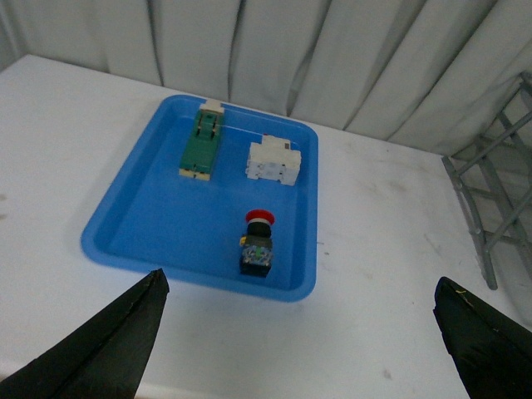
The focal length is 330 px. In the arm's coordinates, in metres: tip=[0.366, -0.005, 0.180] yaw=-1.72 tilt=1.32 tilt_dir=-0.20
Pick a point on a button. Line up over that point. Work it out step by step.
Button: at (257, 244)
Where the gripper would land: below the image
Error right in the image ≈ 0.029 m
Error up in the image ≈ 0.183 m
Image right, in the arm's axes = (cos(yaw), sin(yaw)) = (cos(-1.72), sin(-1.72)) = (-0.149, -0.989)
Image up, in the arm's axes = (-sin(yaw), cos(yaw)) = (0.989, -0.149)
Move = error right × image right + error up × image up = 0.029 × (-0.149, -0.989) + 0.183 × (0.989, -0.149) = (0.177, -0.056) m
Target = tip + move = (0.366, -0.005) + (0.177, -0.056) = (0.543, -0.061) m
Distance to move = √(0.177² + (-0.056)²) = 0.186 m
Lined up already (within 0.02 m)? 0.186 ≥ 0.02, so no
